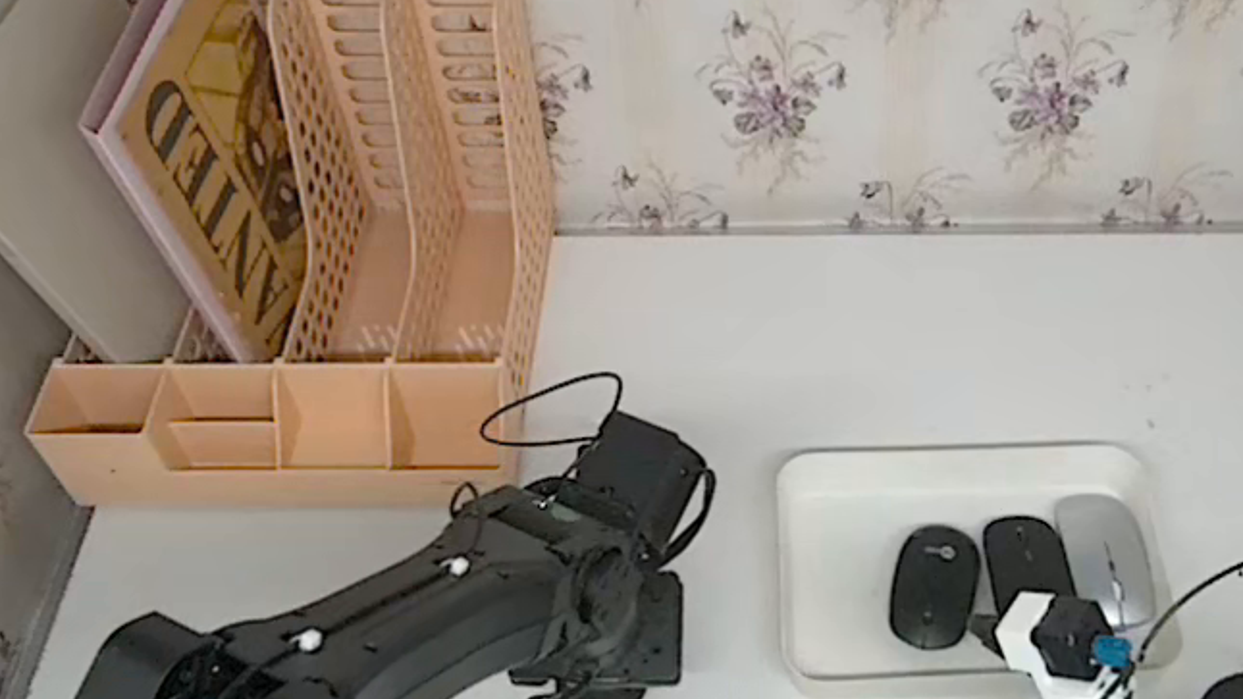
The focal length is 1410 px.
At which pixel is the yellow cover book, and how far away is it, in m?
(201, 129), 0.966 m
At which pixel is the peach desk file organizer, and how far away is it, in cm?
(278, 218), 106.6 cm
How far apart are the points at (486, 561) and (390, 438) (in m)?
0.418
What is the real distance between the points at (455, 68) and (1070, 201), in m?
0.540
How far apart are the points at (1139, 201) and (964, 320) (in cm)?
21.4
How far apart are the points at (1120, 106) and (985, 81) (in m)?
0.118
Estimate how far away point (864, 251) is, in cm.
124.9
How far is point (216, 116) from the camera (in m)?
0.987
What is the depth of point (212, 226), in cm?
97.3
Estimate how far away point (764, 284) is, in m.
1.212
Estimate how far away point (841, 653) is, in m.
0.976
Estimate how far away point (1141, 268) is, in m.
1.249
